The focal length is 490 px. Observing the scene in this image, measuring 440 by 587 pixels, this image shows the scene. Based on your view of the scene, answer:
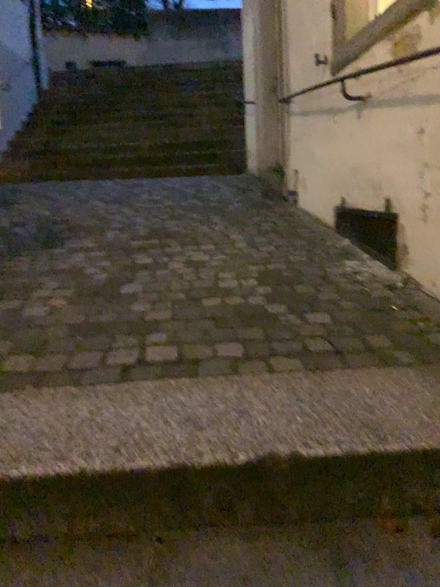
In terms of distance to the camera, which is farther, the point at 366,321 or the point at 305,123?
the point at 305,123

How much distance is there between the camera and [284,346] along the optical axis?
4.84 ft

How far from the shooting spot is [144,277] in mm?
2188

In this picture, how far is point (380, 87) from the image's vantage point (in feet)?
6.99

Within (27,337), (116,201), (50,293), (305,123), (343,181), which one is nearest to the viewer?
(27,337)

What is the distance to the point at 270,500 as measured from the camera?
3.31 ft

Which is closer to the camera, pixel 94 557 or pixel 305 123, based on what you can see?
pixel 94 557

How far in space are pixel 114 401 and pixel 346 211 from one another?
1814 mm

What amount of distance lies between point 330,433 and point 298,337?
524mm

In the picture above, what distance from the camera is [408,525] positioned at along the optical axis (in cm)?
100

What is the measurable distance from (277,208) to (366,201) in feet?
4.95

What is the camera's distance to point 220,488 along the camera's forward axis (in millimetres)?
1001

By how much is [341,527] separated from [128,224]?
2674 millimetres

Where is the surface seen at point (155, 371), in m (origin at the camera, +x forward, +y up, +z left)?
(1.37, -0.24, 0.18)

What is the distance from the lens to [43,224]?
11.7 ft

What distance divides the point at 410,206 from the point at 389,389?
3.13ft

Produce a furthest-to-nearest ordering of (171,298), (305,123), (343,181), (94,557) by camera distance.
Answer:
(305,123) → (343,181) → (171,298) → (94,557)

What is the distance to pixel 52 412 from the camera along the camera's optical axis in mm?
1169

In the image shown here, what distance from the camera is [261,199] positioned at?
4203 mm

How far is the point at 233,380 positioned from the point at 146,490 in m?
0.40

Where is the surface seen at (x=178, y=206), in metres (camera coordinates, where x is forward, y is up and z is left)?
(3.94, 0.65, 0.33)

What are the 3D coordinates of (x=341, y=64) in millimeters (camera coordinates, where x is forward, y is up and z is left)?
(2566, 1176, -647)

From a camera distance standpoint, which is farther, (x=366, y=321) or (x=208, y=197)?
(x=208, y=197)
